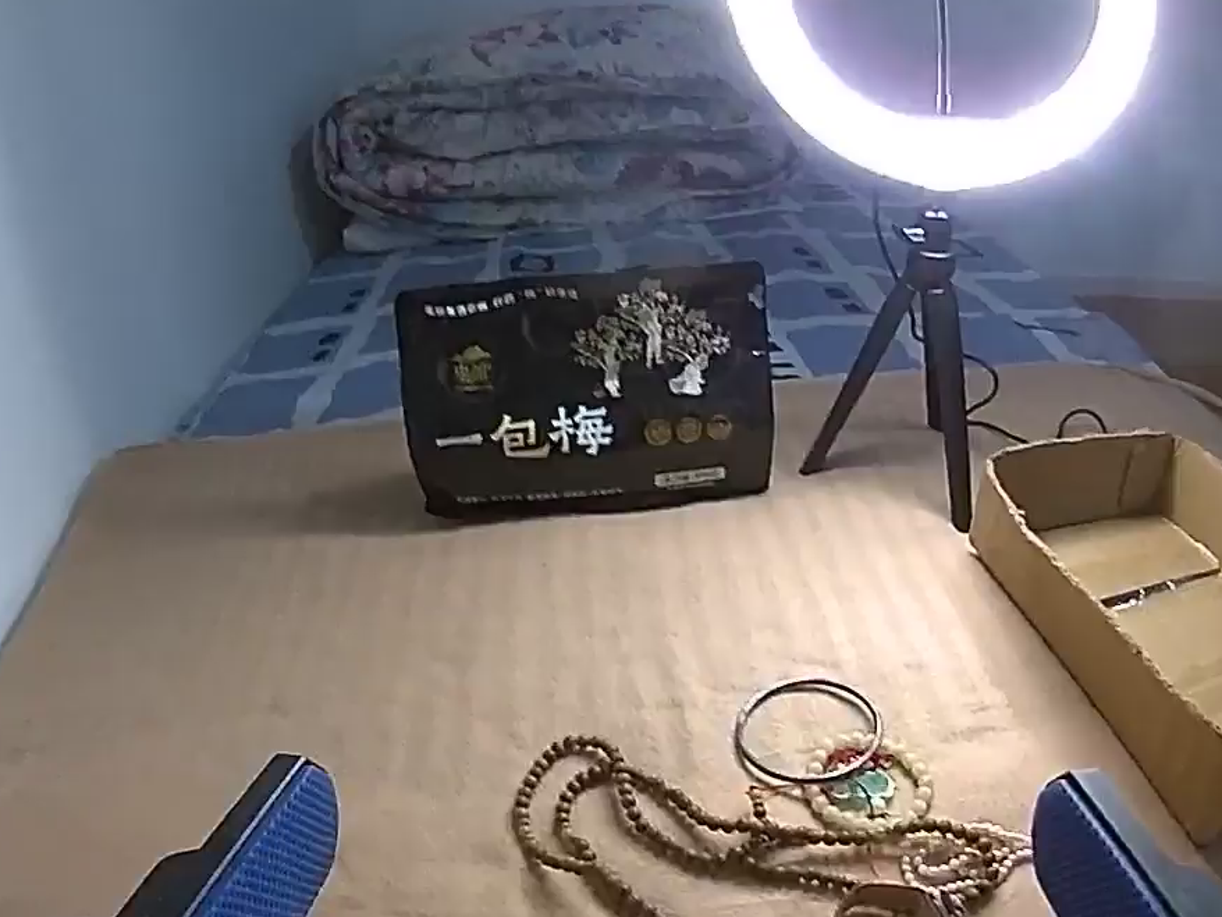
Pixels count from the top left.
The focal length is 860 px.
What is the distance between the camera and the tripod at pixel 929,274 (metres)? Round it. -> 0.52 m
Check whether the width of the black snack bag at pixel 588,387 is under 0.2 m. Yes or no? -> yes
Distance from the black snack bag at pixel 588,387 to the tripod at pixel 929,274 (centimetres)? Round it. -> 23 cm
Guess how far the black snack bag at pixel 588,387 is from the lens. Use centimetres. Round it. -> 54 cm
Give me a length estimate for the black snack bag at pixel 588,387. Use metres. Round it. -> 0.24 m
